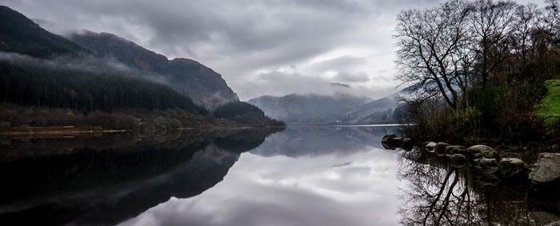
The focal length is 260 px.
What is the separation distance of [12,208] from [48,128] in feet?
298

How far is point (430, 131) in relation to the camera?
24672 mm

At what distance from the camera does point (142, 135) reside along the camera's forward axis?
69125mm

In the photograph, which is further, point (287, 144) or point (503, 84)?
point (287, 144)

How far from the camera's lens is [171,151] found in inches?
987

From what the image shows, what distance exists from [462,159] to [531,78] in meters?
8.89

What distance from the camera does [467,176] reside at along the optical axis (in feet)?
33.0

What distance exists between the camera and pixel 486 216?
19.3ft

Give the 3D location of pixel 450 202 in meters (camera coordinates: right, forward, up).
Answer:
(4.64, 7.15, -2.43)

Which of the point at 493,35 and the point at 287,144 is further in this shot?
the point at 287,144

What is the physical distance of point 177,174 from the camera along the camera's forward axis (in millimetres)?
13133

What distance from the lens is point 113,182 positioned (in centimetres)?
1096

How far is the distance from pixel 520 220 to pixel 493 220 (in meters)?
0.50

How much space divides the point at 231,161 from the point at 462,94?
750 inches

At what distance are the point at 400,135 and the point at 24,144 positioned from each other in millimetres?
57372

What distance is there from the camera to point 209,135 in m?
70.6

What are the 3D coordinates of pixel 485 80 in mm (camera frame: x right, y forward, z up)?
(16316, 20906, 2576)

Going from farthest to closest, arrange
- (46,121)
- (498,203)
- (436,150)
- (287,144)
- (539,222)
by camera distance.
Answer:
(46,121) > (287,144) > (436,150) > (498,203) > (539,222)

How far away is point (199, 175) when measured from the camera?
13008 millimetres

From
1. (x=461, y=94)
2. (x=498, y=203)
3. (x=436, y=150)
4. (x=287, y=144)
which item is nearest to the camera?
(x=498, y=203)

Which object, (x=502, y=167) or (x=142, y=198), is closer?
(x=142, y=198)

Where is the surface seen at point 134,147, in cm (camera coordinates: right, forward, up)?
(-1563, 2831, -375)

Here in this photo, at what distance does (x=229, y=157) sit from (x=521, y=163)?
17016 millimetres
